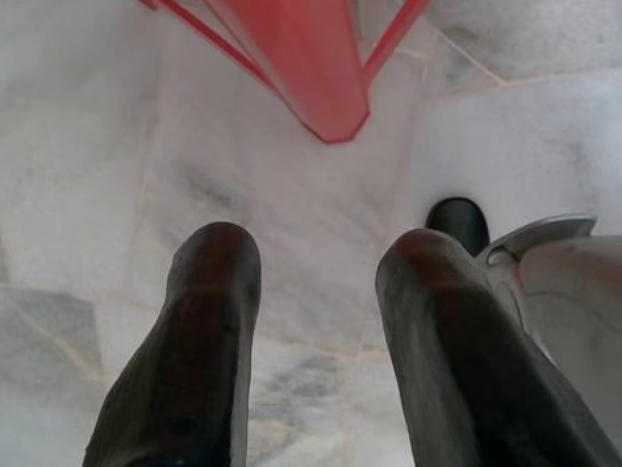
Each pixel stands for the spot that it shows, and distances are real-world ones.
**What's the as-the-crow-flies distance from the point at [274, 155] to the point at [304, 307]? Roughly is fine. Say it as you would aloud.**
nineteen centimetres

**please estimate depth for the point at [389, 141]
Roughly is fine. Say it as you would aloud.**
sixty-three centimetres

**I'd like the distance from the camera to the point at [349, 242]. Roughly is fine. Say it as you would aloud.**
sixty-five centimetres

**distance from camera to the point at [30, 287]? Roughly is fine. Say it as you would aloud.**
seventy-four centimetres

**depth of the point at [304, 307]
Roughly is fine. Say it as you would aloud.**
sixty-seven centimetres

